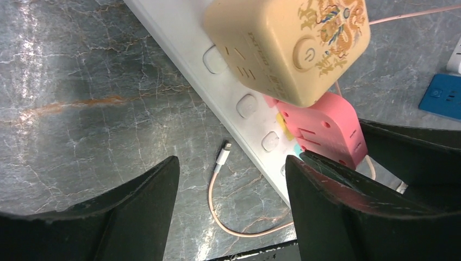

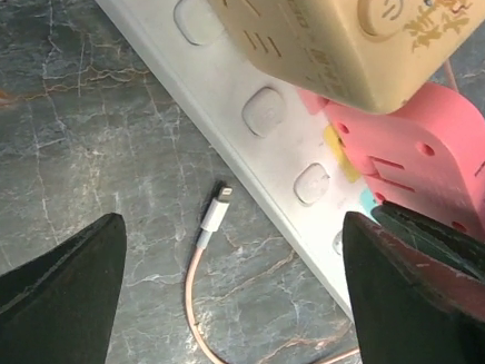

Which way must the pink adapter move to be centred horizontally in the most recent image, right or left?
left
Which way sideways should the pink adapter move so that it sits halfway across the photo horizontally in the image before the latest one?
left
